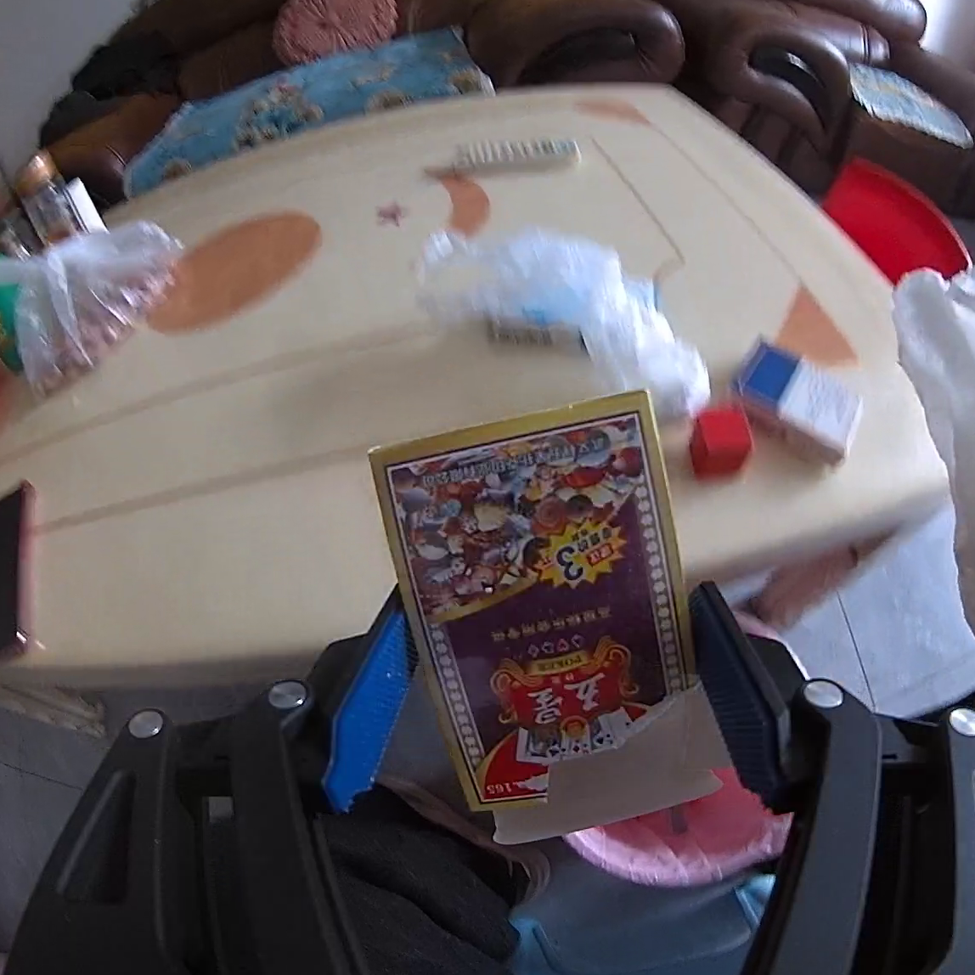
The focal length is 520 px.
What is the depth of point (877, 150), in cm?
115.5
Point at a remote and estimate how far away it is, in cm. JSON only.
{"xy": [517, 154], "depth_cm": 49.6}
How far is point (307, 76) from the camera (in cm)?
92.0
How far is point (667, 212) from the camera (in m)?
0.459
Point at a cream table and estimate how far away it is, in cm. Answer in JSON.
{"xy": [220, 447], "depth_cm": 30.8}
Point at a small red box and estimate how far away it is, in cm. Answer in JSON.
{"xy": [719, 442], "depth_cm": 27.4}
